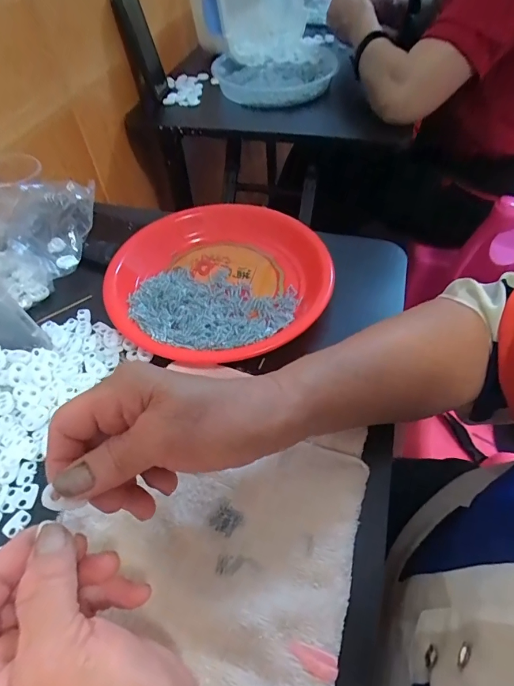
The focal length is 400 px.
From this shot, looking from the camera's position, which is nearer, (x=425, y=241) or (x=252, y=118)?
(x=252, y=118)

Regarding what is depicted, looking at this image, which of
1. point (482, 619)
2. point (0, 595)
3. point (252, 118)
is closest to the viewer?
point (0, 595)

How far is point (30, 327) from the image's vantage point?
36.0 centimetres

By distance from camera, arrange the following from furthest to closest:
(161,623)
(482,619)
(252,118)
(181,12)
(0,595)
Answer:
(181,12)
(252,118)
(161,623)
(482,619)
(0,595)

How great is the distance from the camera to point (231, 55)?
0.785 m

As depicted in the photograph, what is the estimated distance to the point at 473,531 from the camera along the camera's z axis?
25.8 cm

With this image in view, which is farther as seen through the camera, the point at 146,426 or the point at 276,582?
the point at 276,582

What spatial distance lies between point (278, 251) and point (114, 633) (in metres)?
0.375

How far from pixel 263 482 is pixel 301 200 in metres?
0.672

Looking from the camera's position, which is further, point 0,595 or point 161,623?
point 161,623

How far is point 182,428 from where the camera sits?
0.655ft

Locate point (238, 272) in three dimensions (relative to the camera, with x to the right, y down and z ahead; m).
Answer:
(-0.021, -0.077, 0.439)

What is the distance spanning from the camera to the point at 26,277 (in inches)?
16.49

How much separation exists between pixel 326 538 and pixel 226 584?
2.73 inches

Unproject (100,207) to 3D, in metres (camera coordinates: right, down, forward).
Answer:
(-0.202, -0.175, 0.518)

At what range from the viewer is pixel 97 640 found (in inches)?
6.25

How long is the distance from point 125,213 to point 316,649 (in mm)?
502

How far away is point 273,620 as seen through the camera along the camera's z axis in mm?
232

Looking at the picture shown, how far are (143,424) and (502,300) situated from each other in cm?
26.2

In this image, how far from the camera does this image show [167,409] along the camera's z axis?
0.199 metres

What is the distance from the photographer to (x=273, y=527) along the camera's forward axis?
0.270 metres

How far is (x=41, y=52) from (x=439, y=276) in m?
0.812

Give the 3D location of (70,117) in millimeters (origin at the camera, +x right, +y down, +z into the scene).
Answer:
(-277, -336, 597)
